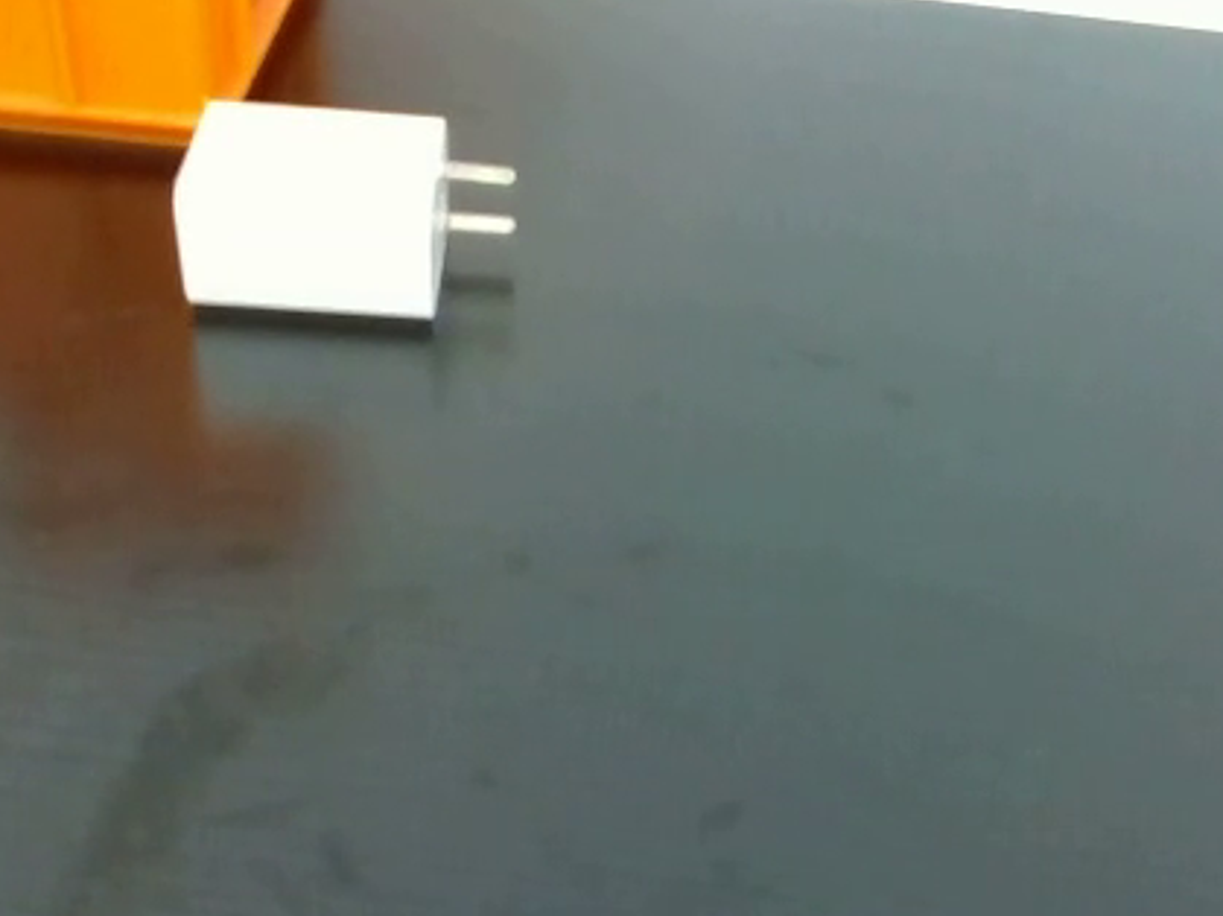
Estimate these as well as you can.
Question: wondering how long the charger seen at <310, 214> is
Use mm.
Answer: 76

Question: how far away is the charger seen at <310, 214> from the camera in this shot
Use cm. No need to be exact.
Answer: 37

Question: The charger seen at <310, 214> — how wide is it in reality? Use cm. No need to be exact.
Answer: 5

